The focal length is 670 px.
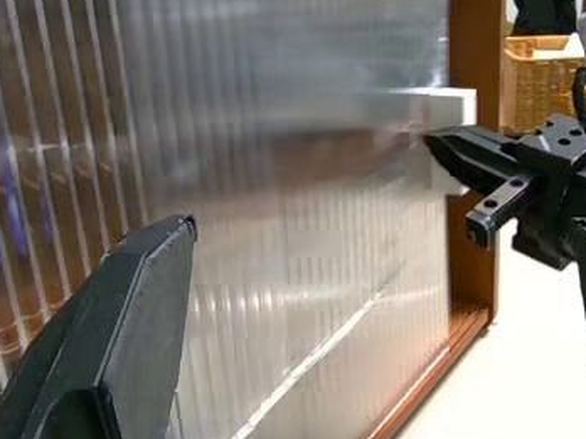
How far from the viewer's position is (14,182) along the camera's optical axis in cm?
16.7

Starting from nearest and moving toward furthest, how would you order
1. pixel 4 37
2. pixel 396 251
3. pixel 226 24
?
pixel 4 37 < pixel 226 24 < pixel 396 251

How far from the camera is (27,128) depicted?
16.8 centimetres

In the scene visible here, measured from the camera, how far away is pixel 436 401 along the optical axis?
40.9 cm

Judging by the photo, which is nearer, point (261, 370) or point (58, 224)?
point (58, 224)

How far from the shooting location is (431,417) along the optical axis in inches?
15.54

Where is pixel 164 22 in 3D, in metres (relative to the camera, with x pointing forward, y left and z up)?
(0.196, 0.037, 0.058)

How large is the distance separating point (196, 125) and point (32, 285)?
7.0cm

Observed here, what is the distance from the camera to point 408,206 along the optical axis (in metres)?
0.339

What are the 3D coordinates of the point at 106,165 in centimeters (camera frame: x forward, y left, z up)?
(18.8, 5.1, 1.5)

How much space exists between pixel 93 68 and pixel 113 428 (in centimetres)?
12.7

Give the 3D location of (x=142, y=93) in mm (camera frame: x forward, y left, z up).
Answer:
(194, 43, 36)

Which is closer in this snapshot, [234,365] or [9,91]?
[9,91]

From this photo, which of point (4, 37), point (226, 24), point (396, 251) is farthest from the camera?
point (396, 251)

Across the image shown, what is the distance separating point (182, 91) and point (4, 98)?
0.058 meters

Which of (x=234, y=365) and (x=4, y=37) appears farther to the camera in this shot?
(x=234, y=365)

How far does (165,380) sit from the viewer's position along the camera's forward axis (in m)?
0.093

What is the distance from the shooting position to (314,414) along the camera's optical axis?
296 millimetres

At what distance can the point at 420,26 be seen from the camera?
0.322 m

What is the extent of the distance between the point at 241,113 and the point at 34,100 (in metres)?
0.077

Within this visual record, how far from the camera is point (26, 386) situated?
0.072 metres

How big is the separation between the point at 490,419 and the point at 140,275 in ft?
1.149

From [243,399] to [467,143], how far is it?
0.165 meters
